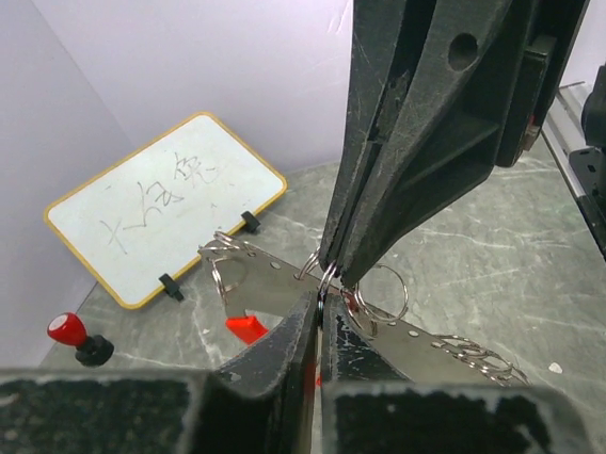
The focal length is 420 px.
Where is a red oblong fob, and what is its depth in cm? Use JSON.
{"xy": [65, 329], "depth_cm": 49.2}
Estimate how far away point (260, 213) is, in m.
0.676
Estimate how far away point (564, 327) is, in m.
0.370
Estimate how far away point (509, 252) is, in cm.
45.4
